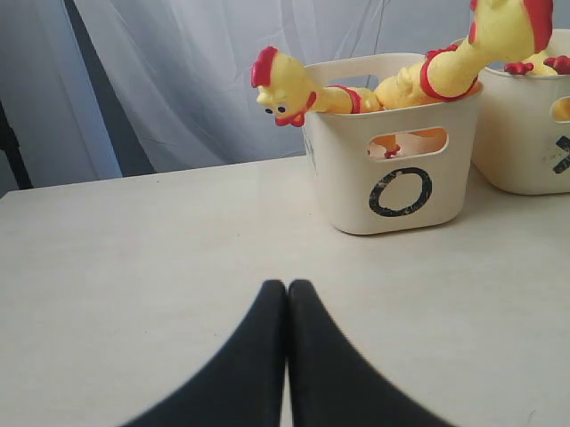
Checking: how far is the spot at (372,52) from my camera right now (inches)? Just the number. -> 29.7
Given 8.5 inches, is the spot at (300,238) nearer the camera than that? Answer yes or no. -> No.
How far away from the viewer does the spot at (70,224) sit (inches)? Just the number. -> 23.0
Find which of the spot at (38,334) and the spot at (217,198) lies farther from the camera. -> spot at (217,198)
